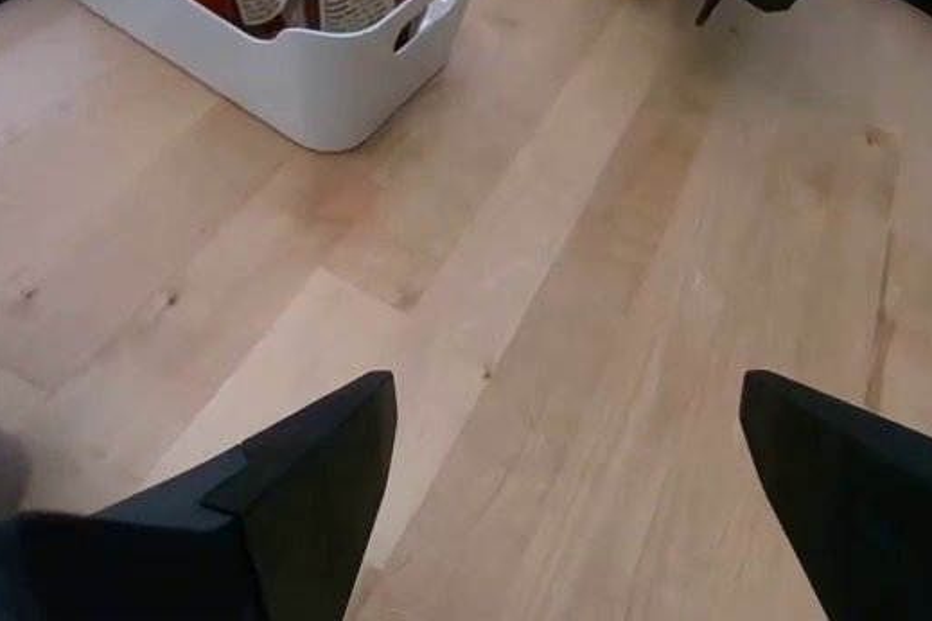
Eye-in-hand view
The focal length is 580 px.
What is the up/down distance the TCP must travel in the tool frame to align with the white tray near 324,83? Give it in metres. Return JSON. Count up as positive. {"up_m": 0.060}
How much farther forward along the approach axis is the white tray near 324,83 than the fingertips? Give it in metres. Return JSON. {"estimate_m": 0.171}
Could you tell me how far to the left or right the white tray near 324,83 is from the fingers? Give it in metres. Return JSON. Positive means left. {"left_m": 0.091}
